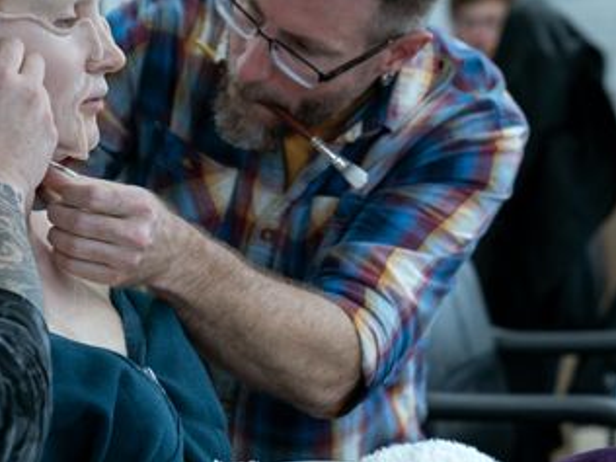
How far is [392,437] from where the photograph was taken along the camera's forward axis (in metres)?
2.10

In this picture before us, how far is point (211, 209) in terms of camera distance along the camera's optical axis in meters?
2.09

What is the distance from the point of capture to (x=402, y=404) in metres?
2.13

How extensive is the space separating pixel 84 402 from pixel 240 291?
1.55 feet

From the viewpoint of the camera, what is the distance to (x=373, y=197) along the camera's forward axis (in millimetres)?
2034

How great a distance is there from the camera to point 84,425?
4.22 ft

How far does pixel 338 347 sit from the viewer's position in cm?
183

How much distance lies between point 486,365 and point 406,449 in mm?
1131

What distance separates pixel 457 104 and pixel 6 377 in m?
1.14

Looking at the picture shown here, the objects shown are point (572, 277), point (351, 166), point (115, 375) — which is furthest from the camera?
point (572, 277)

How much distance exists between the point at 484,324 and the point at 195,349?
105 cm

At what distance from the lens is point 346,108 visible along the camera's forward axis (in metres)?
2.06

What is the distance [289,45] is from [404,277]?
319 millimetres

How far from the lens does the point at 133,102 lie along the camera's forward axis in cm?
211

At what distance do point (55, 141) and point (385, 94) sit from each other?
2.73ft

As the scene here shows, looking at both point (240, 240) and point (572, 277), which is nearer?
point (240, 240)

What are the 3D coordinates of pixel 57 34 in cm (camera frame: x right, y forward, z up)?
(-24, 148, 19)

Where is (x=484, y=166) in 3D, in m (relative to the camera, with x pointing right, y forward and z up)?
(0.22, 2.04, 0.08)

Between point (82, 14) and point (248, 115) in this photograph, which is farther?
point (248, 115)

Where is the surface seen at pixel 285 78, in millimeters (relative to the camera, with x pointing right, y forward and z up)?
(-28, 1973, 189)

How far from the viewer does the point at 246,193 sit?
2.08m

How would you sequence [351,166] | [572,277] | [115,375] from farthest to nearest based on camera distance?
[572,277] > [351,166] > [115,375]

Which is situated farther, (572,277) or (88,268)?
(572,277)
